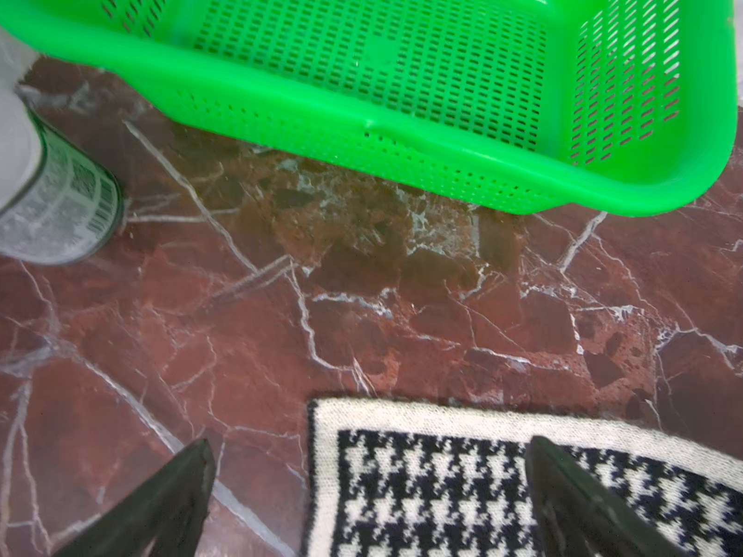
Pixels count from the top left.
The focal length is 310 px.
Operator: If I widen the canvas only on the side opposite where the tin can @ x=22, y=198 lies relative to the gripper, do I extend the left or right edge?
Robot: right
Operator: Say someone nudges the tin can @ x=22, y=198 straight toward the middle of the picture. Would it slide right or left?
Robot: right
